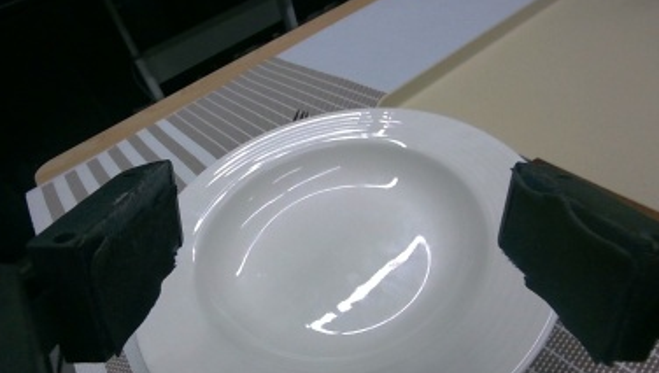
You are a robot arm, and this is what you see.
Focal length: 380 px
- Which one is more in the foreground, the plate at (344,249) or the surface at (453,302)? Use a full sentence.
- From the camera's viewpoint, the closer of the plate at (344,249) and the surface at (453,302) is the surface at (453,302).
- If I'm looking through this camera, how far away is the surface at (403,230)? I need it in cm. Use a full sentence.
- In camera coordinates, the surface at (403,230) has a depth of 21.5 centimetres.
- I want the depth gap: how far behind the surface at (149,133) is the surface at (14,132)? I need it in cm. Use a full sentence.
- With the surface at (149,133) set to zero depth, the surface at (14,132) sits at 94.0 centimetres.
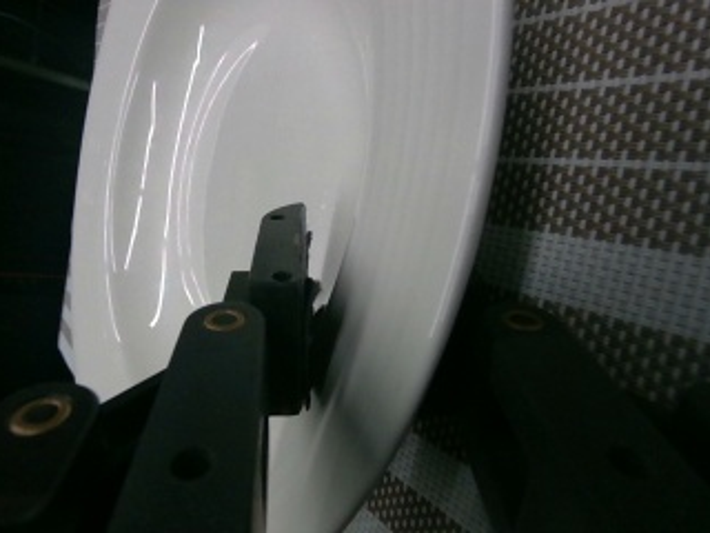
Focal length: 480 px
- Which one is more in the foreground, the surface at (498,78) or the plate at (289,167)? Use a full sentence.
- From the camera's viewpoint, the closer of the surface at (498,78) and the plate at (289,167) is the surface at (498,78).
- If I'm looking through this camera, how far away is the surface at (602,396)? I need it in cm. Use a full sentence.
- In camera coordinates, the surface at (602,396) has a depth of 6.1 centimetres.
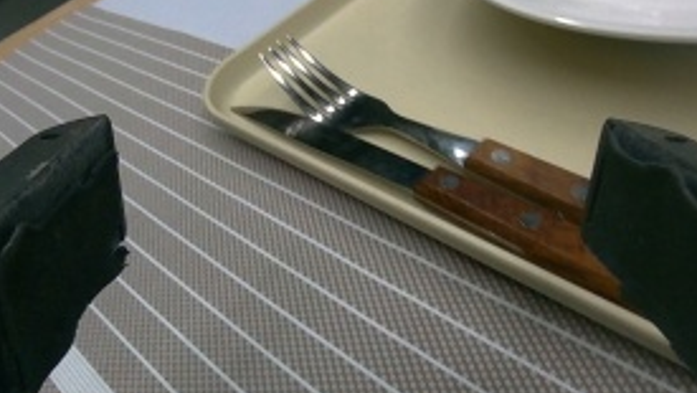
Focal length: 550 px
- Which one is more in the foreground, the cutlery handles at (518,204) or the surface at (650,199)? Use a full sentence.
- From the camera's viewpoint, the closer of the cutlery handles at (518,204) and the surface at (650,199) is the surface at (650,199).
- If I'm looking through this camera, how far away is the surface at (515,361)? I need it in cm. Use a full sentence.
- In camera coordinates, the surface at (515,361) has a depth of 14.5 centimetres.
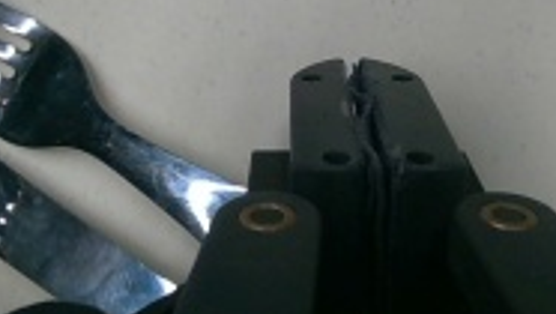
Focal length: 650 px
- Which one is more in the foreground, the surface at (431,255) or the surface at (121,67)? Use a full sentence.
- From the camera's viewpoint, the closer of the surface at (431,255) and the surface at (121,67) is the surface at (431,255).
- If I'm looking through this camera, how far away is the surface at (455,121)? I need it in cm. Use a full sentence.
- In camera coordinates, the surface at (455,121) has a depth of 10.5 centimetres.
